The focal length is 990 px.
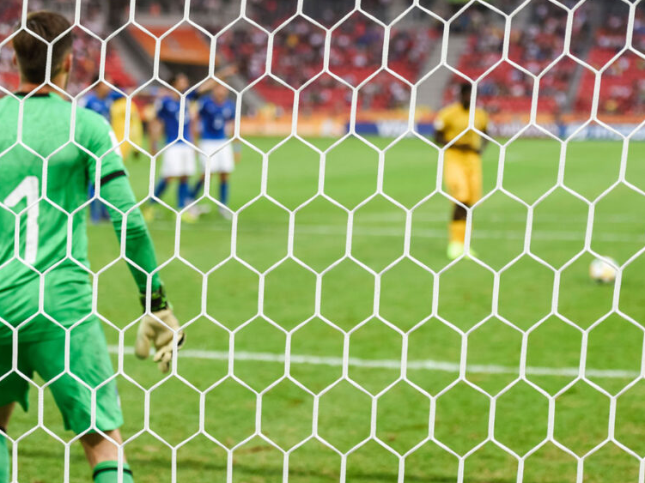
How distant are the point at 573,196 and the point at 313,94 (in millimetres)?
23138

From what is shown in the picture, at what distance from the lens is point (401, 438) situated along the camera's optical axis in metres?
4.01

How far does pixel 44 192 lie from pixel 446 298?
14.4 ft

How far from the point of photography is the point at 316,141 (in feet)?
88.9

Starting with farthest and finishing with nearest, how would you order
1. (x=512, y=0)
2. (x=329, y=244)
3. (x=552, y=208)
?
(x=512, y=0) → (x=552, y=208) → (x=329, y=244)

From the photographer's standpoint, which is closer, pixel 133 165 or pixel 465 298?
pixel 465 298

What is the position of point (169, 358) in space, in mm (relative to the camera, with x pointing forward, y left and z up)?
(2812, 434, -332)

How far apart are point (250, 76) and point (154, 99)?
6833 mm

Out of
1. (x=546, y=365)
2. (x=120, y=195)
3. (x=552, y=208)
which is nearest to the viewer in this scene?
(x=120, y=195)

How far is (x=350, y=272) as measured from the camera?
25.6ft

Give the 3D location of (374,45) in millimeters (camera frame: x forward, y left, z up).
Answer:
(37620, -2008, 7537)

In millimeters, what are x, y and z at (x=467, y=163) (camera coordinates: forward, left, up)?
(8510, -1258, 677)

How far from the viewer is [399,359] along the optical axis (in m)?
5.19

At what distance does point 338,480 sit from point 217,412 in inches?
34.6

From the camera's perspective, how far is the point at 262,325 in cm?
589

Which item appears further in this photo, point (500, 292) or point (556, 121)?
point (556, 121)

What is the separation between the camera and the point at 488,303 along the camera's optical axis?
6594mm

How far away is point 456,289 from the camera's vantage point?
7119mm

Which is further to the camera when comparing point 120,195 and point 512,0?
point 512,0

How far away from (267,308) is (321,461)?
8.66ft

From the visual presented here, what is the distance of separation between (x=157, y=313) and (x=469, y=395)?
217 cm

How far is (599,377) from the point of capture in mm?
4831

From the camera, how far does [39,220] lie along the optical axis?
2724 mm
